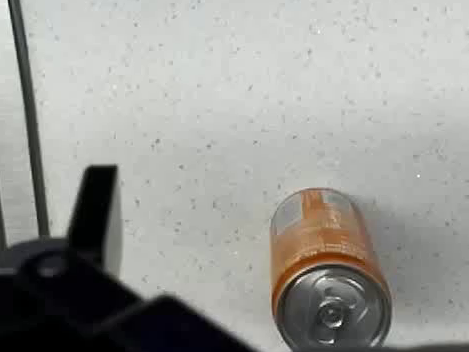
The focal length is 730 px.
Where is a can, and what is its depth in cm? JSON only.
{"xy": [330, 293], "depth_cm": 34.4}
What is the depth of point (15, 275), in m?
0.115
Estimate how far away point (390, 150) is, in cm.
42.9
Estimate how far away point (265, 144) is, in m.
0.437
